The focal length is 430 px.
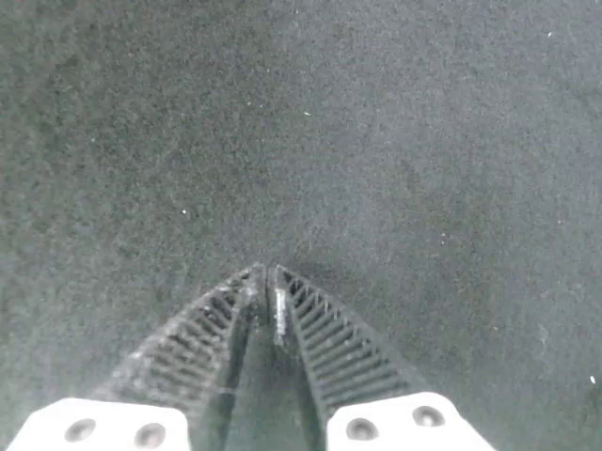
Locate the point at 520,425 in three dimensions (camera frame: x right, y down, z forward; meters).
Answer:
(0.083, 0.076, 0.158)

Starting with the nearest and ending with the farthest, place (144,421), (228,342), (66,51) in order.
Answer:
1. (144,421)
2. (228,342)
3. (66,51)

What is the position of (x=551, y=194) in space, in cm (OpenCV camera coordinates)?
(10.0, -1.0, 16.8)

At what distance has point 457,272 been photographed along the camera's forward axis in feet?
0.52

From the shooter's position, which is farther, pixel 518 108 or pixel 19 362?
pixel 518 108

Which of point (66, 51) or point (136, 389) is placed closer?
point (136, 389)

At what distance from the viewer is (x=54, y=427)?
0.07 meters

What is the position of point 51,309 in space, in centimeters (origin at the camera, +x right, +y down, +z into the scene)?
(-7.2, 2.7, 12.7)

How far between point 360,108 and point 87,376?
125 mm

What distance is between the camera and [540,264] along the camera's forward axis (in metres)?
0.17

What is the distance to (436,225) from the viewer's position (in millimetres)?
157

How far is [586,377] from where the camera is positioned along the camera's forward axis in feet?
0.55

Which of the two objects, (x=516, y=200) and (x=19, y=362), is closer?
(x=19, y=362)

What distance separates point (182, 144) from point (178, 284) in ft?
0.15

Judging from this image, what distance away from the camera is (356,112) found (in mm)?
155

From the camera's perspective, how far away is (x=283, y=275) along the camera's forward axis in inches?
4.94

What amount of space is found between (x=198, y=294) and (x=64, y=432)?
67 mm

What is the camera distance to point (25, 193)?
0.13 meters

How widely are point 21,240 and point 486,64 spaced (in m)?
0.17

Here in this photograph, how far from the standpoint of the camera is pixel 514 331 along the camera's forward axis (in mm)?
161

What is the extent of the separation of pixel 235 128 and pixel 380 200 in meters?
0.06

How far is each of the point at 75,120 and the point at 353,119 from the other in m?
0.09

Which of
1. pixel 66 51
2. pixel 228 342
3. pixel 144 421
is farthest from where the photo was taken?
pixel 66 51
